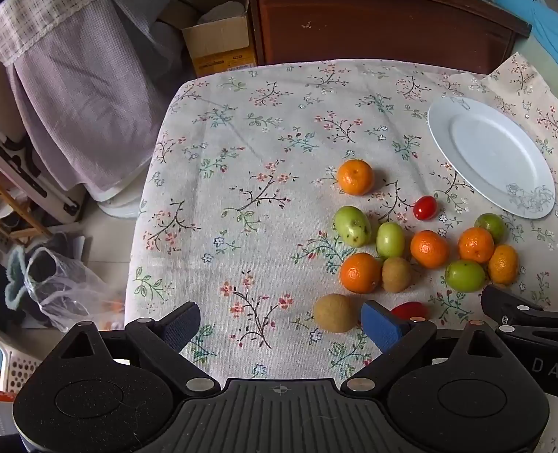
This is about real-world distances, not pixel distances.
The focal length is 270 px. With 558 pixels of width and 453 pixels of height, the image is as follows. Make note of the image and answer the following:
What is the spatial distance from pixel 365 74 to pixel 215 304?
356 mm

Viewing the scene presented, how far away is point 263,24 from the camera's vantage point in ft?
1.041

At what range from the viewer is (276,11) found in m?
0.295

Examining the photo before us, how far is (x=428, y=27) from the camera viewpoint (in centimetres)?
29.3

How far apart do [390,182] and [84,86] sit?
52.4 cm

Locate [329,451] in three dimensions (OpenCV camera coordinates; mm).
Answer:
(9, 40, 36)

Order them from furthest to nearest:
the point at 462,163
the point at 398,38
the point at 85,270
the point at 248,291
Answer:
the point at 85,270, the point at 398,38, the point at 462,163, the point at 248,291

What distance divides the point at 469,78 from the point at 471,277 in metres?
0.387

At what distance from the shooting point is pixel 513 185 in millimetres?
234

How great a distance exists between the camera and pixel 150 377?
0.188ft

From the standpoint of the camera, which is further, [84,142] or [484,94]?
[84,142]

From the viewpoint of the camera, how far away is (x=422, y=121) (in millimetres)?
294

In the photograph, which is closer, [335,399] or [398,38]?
[335,399]

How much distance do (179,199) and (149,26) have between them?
0.366m

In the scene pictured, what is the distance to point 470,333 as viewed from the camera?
6.9 centimetres

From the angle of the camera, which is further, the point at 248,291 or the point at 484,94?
the point at 484,94

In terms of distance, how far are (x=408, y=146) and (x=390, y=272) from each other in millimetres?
169

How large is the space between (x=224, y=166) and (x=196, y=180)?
3.2cm

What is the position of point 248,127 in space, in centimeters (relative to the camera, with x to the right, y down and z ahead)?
(-3.5, -11.5, 30.2)

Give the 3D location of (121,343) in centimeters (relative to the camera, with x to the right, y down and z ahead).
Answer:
(-5.5, 4.0, 7.7)

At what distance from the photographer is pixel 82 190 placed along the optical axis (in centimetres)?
69.0

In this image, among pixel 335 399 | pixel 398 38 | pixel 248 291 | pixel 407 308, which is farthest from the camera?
pixel 398 38

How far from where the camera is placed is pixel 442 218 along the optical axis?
0.737 ft
